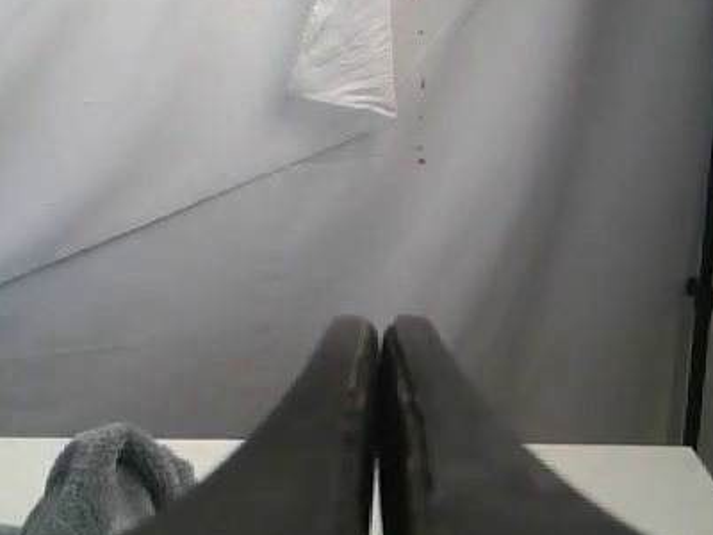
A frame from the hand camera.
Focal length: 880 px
Operator: Is pixel (319, 204) or is pixel (184, 478) the farther one from the camera? Tell me briefly.
Robot: pixel (319, 204)
Operator: Between the towel at (68, 509) and pixel (608, 16), which is nearer the lens? Tell me briefly.
Robot: Closer: the towel at (68, 509)
Operator: Let me know the depth of pixel (230, 311). Answer in m. Tell me briefly.
Robot: It's 1.35 m away.
Operator: I'd like the distance from the camera to pixel (564, 54). Answer in m. Tell me briefly.
Robot: Looks like 1.27 m.
Operator: Measure pixel (416, 223) to the towel at (68, 509), straight line. Answer in m. Tell me briefly.
Robot: 0.93 m
Operator: Find the distance between pixel (230, 311) and pixel (184, 478). Answer in m. Tell me briefly.
Robot: About 0.81 m apart.
